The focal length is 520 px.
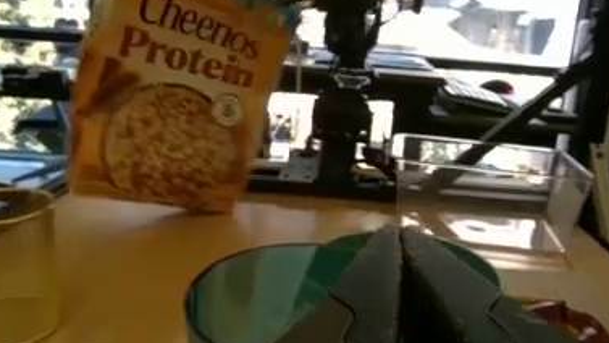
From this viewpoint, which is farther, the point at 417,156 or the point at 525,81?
the point at 525,81

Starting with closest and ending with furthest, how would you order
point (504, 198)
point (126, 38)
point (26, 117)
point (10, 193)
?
point (10, 193) → point (126, 38) → point (504, 198) → point (26, 117)

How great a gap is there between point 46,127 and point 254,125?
2902mm

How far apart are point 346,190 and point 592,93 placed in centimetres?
38.0

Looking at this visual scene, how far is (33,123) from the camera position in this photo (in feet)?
10.44

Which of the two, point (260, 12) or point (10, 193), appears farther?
point (260, 12)

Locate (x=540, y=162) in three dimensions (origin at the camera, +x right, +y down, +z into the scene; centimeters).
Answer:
(34.2, -1.3, 73.2)

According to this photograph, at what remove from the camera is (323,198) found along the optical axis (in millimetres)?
768

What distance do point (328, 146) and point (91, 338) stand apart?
434 millimetres

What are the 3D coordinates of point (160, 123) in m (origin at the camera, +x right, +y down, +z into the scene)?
(-0.166, -0.056, 0.622)

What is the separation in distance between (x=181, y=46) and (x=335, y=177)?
0.965 ft

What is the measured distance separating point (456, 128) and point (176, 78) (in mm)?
696

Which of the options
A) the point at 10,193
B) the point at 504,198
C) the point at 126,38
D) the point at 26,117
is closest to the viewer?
the point at 10,193

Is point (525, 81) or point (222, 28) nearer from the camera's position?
point (222, 28)

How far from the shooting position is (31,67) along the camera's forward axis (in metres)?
2.15

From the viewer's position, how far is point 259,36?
0.62 m

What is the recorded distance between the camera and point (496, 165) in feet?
2.44

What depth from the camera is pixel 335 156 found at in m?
0.77

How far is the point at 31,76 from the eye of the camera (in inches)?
78.85

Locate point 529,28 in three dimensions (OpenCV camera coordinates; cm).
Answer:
(155.5, -98.8, 346.5)

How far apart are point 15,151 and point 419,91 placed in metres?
3.22

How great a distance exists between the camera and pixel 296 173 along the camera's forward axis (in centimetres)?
80.0

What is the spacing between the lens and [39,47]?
11.269 ft
